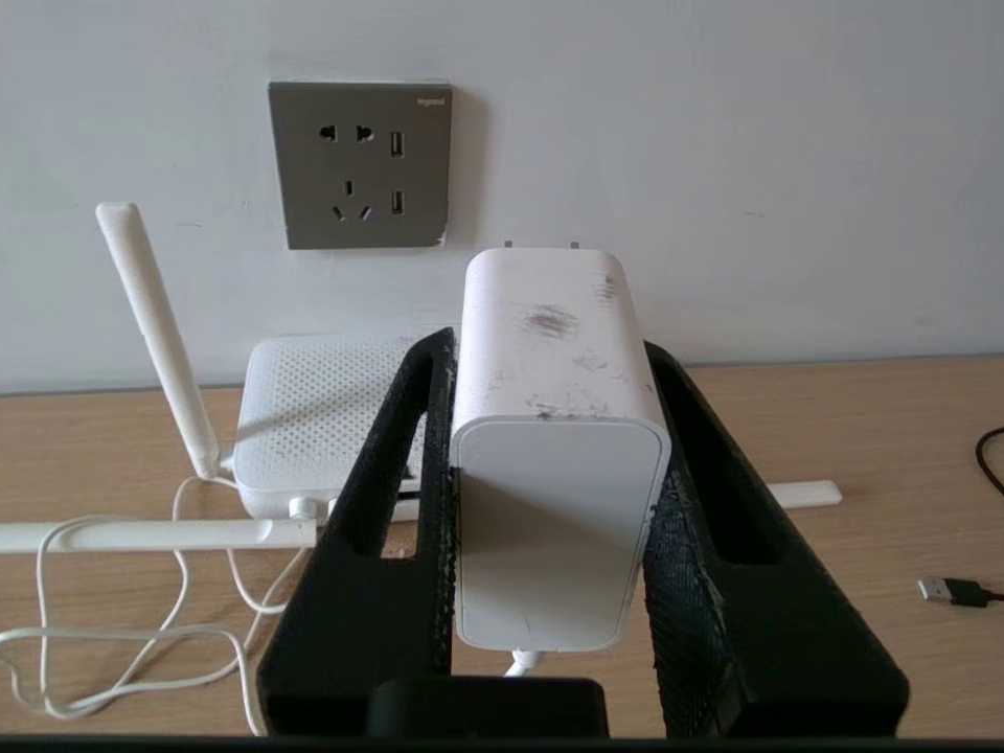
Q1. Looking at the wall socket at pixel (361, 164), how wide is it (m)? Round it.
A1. 0.08 metres

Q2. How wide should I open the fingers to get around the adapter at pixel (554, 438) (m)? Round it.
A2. 0.03 metres

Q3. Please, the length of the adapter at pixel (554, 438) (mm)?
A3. 73 millimetres

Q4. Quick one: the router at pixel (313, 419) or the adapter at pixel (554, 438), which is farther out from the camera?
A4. the router

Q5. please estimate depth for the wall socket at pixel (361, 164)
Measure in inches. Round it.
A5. 13 inches

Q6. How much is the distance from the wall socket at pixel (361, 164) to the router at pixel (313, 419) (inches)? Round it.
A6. 5 inches

